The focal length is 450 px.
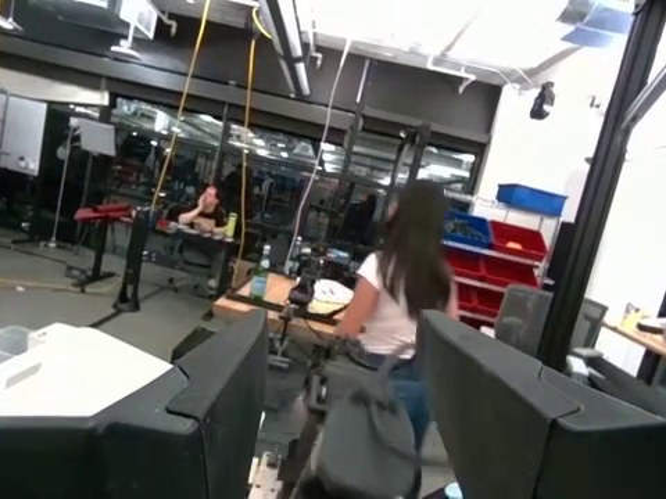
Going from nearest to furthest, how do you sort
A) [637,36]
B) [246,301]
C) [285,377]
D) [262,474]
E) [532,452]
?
[532,452] < [637,36] < [262,474] < [246,301] < [285,377]

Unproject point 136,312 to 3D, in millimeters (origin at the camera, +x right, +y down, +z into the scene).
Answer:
(-1632, 523, 3615)

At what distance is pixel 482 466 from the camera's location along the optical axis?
0.252ft

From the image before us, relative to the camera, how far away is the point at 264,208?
15.665ft

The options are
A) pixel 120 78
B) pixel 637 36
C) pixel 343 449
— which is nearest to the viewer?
pixel 343 449

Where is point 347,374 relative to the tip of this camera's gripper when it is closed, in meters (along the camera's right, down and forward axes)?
(0.009, 0.092, 0.293)

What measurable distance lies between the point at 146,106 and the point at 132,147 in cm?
46.4

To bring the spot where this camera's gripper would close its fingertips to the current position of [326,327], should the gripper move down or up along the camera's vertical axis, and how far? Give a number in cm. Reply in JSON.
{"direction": "down", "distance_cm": 34.4}

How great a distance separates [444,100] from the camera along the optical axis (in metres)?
4.882

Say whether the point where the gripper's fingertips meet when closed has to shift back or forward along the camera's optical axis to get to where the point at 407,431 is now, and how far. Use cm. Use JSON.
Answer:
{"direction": "forward", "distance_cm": 18.4}

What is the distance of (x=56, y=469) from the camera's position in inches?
1.32

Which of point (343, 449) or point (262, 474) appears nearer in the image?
point (343, 449)

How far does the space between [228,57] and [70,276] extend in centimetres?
270.7

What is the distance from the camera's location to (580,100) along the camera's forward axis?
4405 mm

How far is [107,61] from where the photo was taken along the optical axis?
14.834 ft

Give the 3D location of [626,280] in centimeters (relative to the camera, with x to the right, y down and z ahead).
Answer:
(236.9, 25.4, 376.7)

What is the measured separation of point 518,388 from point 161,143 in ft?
16.771

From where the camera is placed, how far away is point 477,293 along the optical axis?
376.9 cm

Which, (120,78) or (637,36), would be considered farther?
(120,78)

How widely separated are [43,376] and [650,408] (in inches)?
124.25

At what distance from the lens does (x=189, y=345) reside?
229.2 centimetres

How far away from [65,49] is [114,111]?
76.5 cm

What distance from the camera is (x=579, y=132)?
172.96 inches

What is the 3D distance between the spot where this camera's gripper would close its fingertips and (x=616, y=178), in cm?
75.8

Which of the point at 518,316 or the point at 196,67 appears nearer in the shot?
the point at 518,316

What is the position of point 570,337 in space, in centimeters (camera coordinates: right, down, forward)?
(37.8, 14.1, 73.6)

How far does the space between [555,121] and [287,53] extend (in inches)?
111.43
